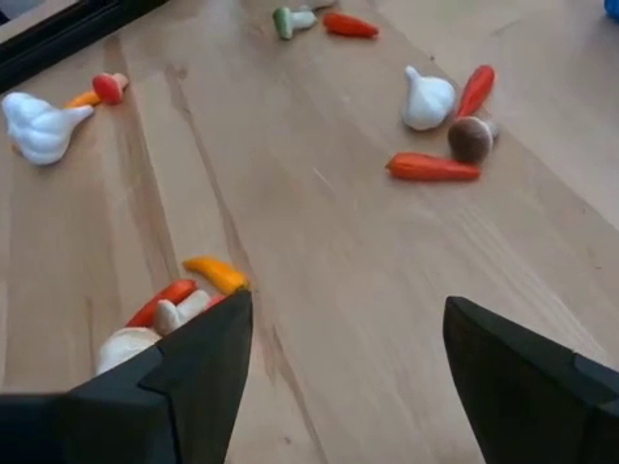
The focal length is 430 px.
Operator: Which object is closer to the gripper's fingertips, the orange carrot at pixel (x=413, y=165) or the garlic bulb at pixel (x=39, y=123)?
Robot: The orange carrot.
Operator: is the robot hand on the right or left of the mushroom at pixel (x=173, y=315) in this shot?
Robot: Right.
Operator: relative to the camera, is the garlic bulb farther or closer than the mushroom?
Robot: Farther.
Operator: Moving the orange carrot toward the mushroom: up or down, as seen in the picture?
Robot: Down.
